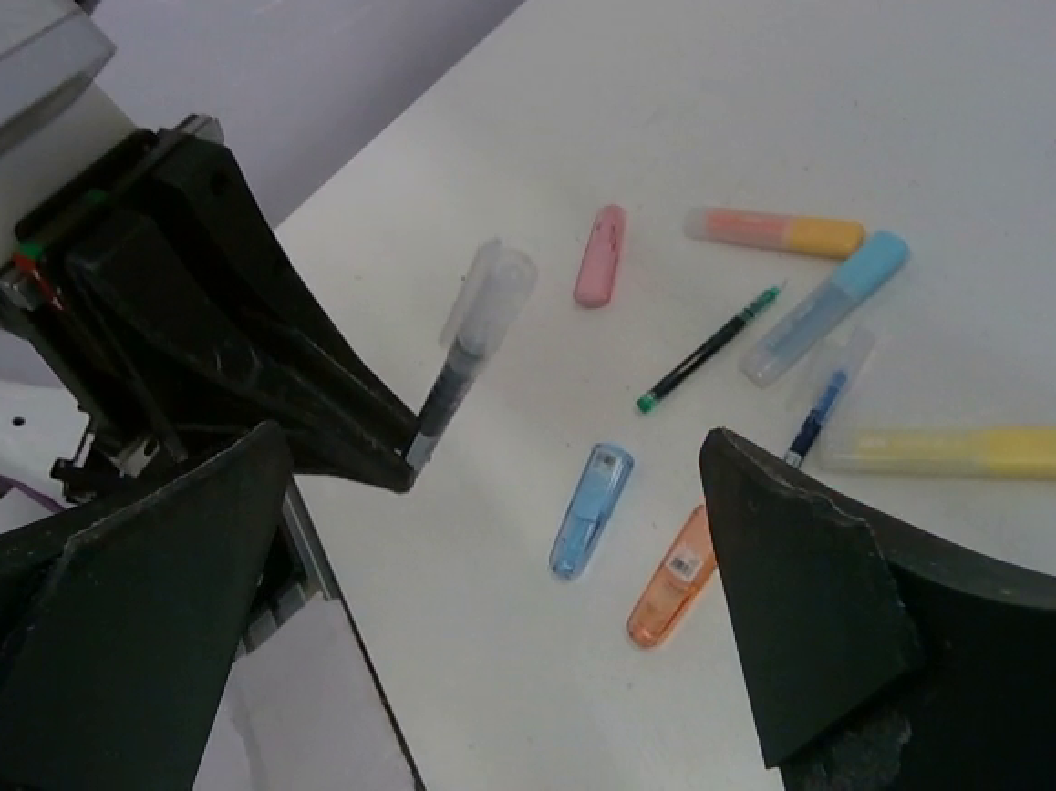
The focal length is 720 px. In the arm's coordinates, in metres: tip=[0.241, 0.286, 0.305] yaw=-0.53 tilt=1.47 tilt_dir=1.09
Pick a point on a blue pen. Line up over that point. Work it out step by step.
Blue pen: pixel (610, 463)
Where the gripper would land: (754, 668)
Offset right in the image ≈ -0.065 m
Offset up in the image ≈ 0.121 m
Image right, in the arm's axes = (cos(yaw), sin(yaw)) = (cos(-0.53), sin(-0.53)) = (0.863, -0.506)
Image up, in the arm's axes = (-sin(yaw), cos(yaw)) = (0.506, 0.863)
Move = offset right × image right + offset up × image up = -0.065 × (0.863, -0.506) + 0.121 × (0.506, 0.863) = (0.005, 0.137) m
New position = tip + move = (0.241, 0.286) + (0.005, 0.137) = (0.246, 0.423) m
Length of the move = √(0.005² + 0.137²) = 0.137 m
Lined up to begin with (within 0.02 m)? 0.137 ≥ 0.02, so no
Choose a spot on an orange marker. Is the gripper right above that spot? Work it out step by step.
Orange marker: pixel (688, 567)
Where the gripper would land: (754, 668)
Offset right in the image ≈ -0.025 m
Offset up in the image ≈ 0.052 m
Image right, in the arm's axes = (cos(yaw), sin(yaw)) = (cos(-0.53), sin(-0.53)) = (0.863, -0.506)
Image up, in the arm's axes = (-sin(yaw), cos(yaw)) = (0.506, 0.863)
Move = offset right × image right + offset up × image up = -0.025 × (0.863, -0.506) + 0.052 × (0.506, 0.863) = (0.005, 0.058) m
New position = tip + move = (0.241, 0.286) + (0.005, 0.058) = (0.246, 0.344) m
Length of the move = √(0.005² + 0.058²) = 0.058 m
Lined up (within 0.02 m)? 0.058 ≥ 0.02, so no
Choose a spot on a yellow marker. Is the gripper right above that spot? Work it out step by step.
Yellow marker: pixel (817, 236)
Where the gripper would land: (754, 668)
Offset right in the image ≈ 0.084 m
Offset up in the image ≈ 0.243 m
Image right, in the arm's axes = (cos(yaw), sin(yaw)) = (cos(-0.53), sin(-0.53)) = (0.863, -0.506)
Image up, in the arm's axes = (-sin(yaw), cos(yaw)) = (0.506, 0.863)
Move = offset right × image right + offset up × image up = 0.084 × (0.863, -0.506) + 0.243 × (0.506, 0.863) = (0.195, 0.167) m
New position = tip + move = (0.241, 0.286) + (0.195, 0.167) = (0.436, 0.453) m
Length of the move = √(0.195² + 0.167²) = 0.257 m
Lined up (within 0.02 m)? 0.257 ≥ 0.02, so no
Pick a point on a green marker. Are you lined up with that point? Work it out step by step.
Green marker: pixel (739, 321)
Where the gripper would land: (754, 668)
Offset right in the image ≈ 0.026 m (measured parallel to the ground, though from here the point appears left of the landing spot)
Offset up in the image ≈ 0.202 m
Image right, in the arm's axes = (cos(yaw), sin(yaw)) = (cos(-0.53), sin(-0.53)) = (0.863, -0.506)
Image up, in the arm's axes = (-sin(yaw), cos(yaw)) = (0.506, 0.863)
Move = offset right × image right + offset up × image up = 0.026 × (0.863, -0.506) + 0.202 × (0.506, 0.863) = (0.125, 0.161) m
New position = tip + move = (0.241, 0.286) + (0.125, 0.161) = (0.366, 0.447) m
Length of the move = √(0.125² + 0.161²) = 0.204 m
Lined up (within 0.02 m)? 0.204 ≥ 0.02, so no
